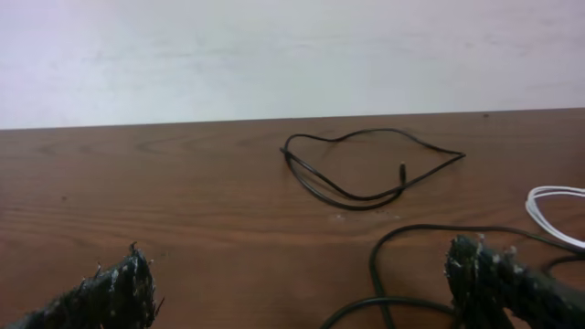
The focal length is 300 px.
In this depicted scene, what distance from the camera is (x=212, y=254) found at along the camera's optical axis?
319 millimetres

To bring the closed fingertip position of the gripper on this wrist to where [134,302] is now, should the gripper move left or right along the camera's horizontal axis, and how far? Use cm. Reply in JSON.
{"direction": "left", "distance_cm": 4.5}

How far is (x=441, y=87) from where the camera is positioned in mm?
557

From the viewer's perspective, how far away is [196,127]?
0.608 metres

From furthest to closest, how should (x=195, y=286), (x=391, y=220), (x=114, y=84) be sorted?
(x=114, y=84)
(x=391, y=220)
(x=195, y=286)

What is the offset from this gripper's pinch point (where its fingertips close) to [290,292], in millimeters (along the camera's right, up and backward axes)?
(1, -85, -179)

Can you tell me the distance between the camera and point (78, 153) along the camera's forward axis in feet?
1.781

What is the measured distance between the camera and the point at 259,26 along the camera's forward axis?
0.528 m

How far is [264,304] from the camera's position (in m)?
0.265

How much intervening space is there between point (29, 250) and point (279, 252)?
29.1 centimetres

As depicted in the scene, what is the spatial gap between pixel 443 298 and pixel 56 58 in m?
0.754

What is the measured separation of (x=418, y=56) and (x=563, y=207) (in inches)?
12.71

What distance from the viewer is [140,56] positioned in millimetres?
568

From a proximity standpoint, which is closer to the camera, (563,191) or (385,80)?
(563,191)

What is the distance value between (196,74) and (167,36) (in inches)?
3.23

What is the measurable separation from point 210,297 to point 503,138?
510 millimetres

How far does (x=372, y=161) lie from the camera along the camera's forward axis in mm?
458

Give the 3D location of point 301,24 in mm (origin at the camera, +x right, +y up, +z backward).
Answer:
(20, 245, -521)

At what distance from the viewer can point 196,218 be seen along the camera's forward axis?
14.60 inches

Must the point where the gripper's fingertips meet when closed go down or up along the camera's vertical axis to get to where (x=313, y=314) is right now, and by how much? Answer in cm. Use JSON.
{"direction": "down", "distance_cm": 9.6}

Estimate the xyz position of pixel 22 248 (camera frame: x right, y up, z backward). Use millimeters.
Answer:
(-314, -100, -345)

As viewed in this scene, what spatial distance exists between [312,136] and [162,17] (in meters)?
0.346

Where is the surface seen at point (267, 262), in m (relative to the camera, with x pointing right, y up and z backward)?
(-0.023, -0.103, -0.306)

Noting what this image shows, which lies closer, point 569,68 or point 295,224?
point 295,224

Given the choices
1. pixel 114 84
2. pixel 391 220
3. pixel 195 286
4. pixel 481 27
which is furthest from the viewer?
pixel 114 84

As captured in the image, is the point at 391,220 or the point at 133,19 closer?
the point at 391,220

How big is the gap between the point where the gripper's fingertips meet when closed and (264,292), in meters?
0.201
